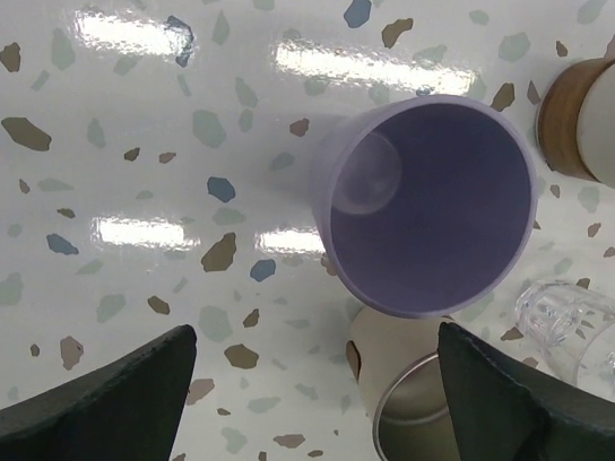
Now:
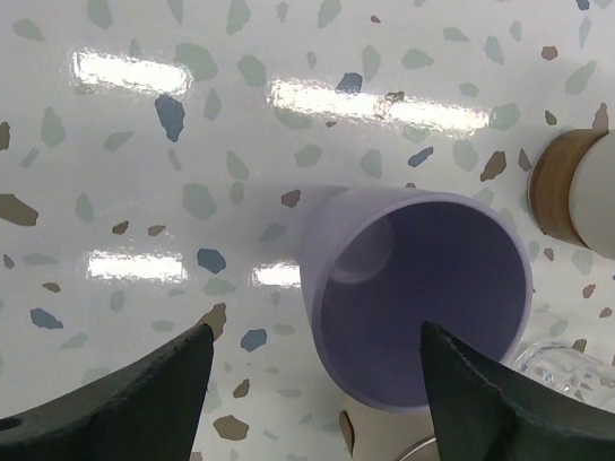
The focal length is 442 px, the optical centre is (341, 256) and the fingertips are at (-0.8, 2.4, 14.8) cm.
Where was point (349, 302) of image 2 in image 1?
[357, 231]
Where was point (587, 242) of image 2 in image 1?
[594, 173]
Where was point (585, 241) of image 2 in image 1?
[592, 172]
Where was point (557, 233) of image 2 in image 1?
[564, 167]
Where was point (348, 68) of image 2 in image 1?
out of view
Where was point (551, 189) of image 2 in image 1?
[559, 120]
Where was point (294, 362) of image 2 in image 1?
[302, 293]
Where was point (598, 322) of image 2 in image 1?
[602, 262]
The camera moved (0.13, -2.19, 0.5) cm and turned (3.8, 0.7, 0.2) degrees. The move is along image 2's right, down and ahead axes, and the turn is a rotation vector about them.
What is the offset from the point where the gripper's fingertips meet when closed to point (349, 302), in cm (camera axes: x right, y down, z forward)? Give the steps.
In image 1: (357, 231)
Lens distortion: small
Corrected for the turn = (357, 231) rotated by (-3.8, -0.7, -0.2) degrees = (352, 260)
Parallax in y = 260 - 302 = -42 px
Pixels from centre = 260 - 256 = 4 px
Depth = (focal length × move down - pixels from centre × move ahead) / parallax = (442 × (-2.19) - 4 × 0.5) / (-42) = (-967.98 - 2) / (-42) = -969.98 / (-42) = 23.1 cm
Right of the camera = (x - centre x) × depth / focal length = (349 - 341) × 23.1 / 442 = 0.4 cm
Down from the camera = (y - centre y) × depth / focal length = (302 - 256) × 23.1 / 442 = 2.4 cm
Offset = (right, down, depth) - fingertips = (0.4, 2.4, 23.1) - (-0.8, 2.4, 14.8) = (1.2, 0.0, 8.3) cm
Would closing now pinch that exact spot? no
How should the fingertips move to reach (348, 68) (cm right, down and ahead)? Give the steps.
In image 1: out of view, so can't triangulate
Depth ≈ 22.2 cm
Right of the camera = (x - centre x) × depth / focal length = (348 - 341) × 22.2 / 442 = 0.4 cm
Down from the camera = (y - centre y) × depth / focal length = (68 - 256) × 22.2 / 442 = -9.4 cm
Offset = (right, down, depth) - fingertips = (0.4, -9.4, 22.2) - (-0.8, 2.4, 14.8) = (1.2, -11.8, 7.4) cm
Would closing now pinch that exact spot? no
